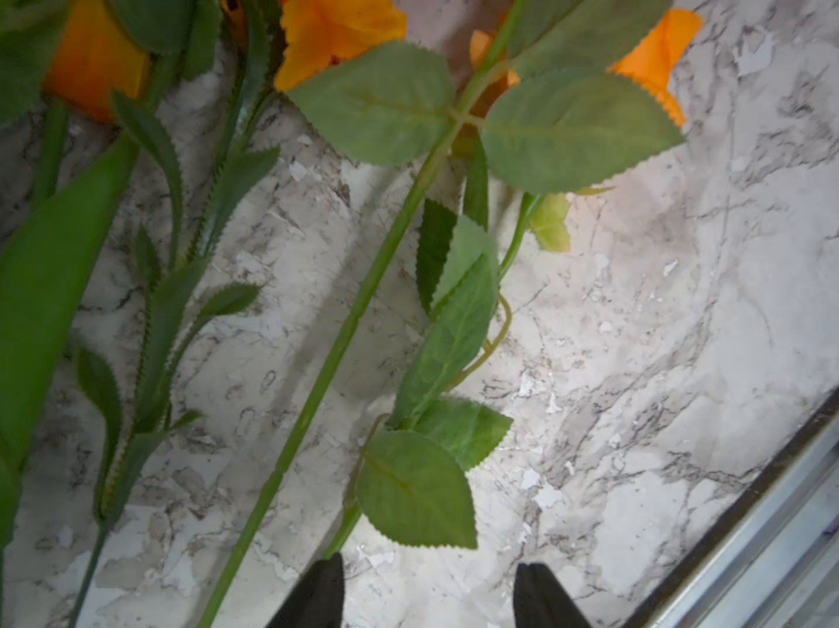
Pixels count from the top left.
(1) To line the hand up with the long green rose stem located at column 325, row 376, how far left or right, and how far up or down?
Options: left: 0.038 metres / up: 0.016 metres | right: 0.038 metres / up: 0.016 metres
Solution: left: 0.038 metres / up: 0.016 metres
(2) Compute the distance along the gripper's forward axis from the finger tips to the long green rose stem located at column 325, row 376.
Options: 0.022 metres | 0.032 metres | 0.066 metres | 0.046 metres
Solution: 0.066 metres
